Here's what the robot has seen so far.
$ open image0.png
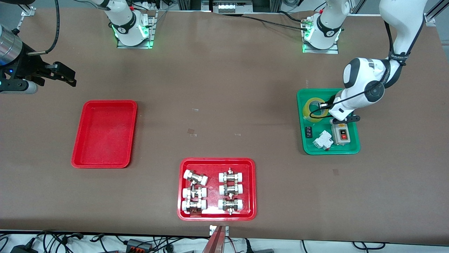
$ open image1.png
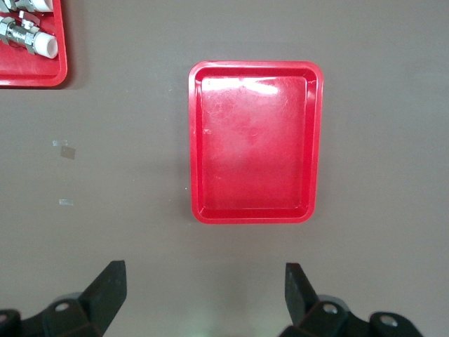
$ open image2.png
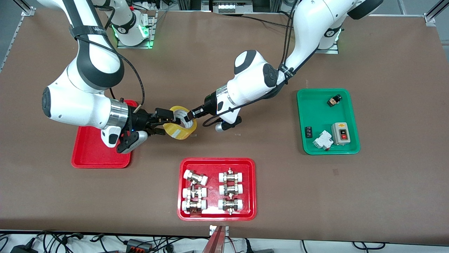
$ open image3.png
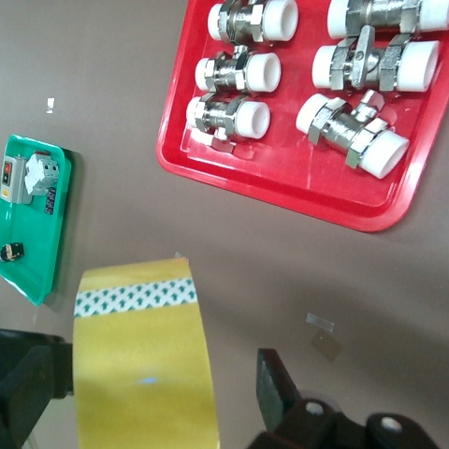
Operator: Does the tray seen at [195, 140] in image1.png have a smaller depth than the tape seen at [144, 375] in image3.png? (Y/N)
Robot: N
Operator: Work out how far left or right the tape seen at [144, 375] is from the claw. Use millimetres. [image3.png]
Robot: left: 5
